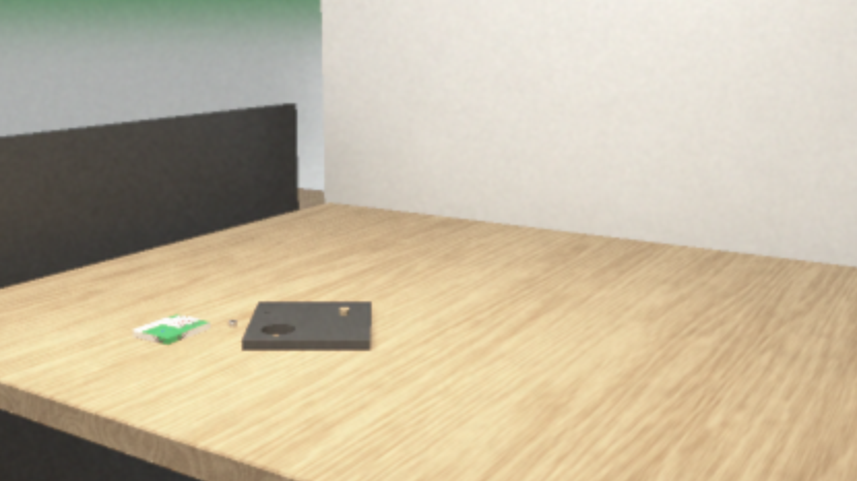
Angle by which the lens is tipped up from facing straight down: 77 deg
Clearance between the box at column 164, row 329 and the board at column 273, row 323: 1.7 inches
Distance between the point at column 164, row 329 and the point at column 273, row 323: 4.5 inches
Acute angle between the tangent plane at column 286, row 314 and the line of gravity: 89 deg
